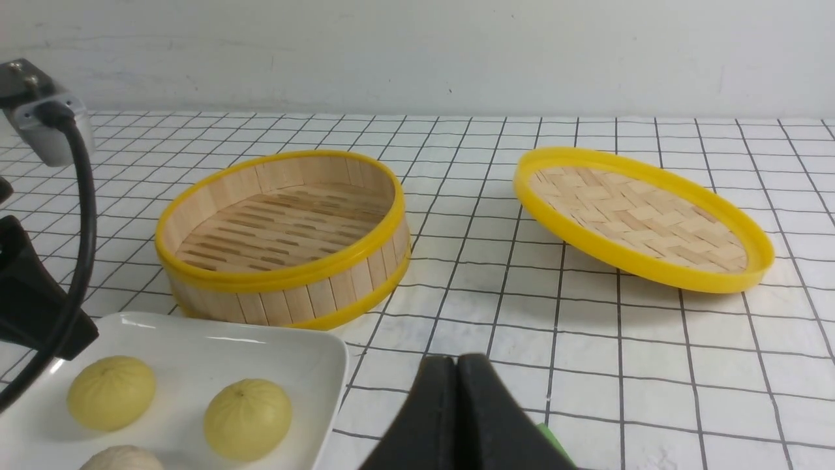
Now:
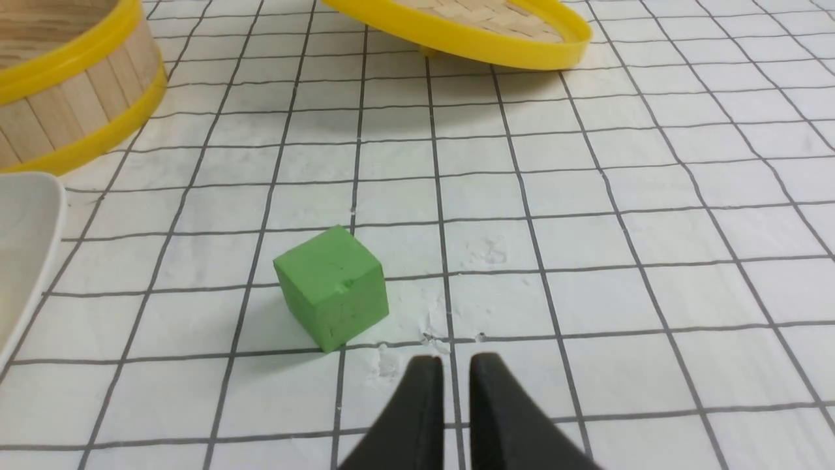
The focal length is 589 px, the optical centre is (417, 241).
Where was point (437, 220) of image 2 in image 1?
[618, 420]
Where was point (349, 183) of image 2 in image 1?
[546, 369]
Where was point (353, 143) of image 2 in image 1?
[551, 332]
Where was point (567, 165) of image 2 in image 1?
[741, 385]
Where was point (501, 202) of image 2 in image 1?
[677, 412]
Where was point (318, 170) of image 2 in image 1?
[522, 353]
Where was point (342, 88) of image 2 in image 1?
[544, 276]
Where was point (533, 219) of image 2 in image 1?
[704, 435]
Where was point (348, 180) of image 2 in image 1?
[545, 367]
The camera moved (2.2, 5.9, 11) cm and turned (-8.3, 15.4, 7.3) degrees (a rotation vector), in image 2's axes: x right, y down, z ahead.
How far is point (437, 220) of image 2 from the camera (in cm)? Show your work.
Same point in image 1: (618, 420)
Lens distortion: small
With the camera's turn undone = (618, 420) rotated by (8.3, -15.4, -7.3) degrees = (463, 308)
Parallax in y = 308 − 220 = 88 px
Pixels from centre = 308 − 241 = 67 px
Depth = (focal length × move down − pixels from centre × move ahead) ÷ parallax = (589 × 5.9 − 67 × 11) ÷ 88 = (3475.1 − 737) ÷ 88 = 2738.1 ÷ 88 = 31.1 cm
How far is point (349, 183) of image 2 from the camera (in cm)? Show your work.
Same point in image 1: (546, 369)
Lens distortion: small
With the camera's turn undone = (546, 369) rotated by (8.3, -15.4, -7.3) degrees = (394, 273)
Parallax in y = 273 − 183 = 90 px
Pixels from centre = 273 − 241 = 32 px
Depth = (focal length × move down − pixels from centre × move ahead) ÷ parallax = (589 × 5.9 − 32 × 11) ÷ 90 = (3475.1 − 352) ÷ 90 = 3123.1 ÷ 90 = 34.7 cm
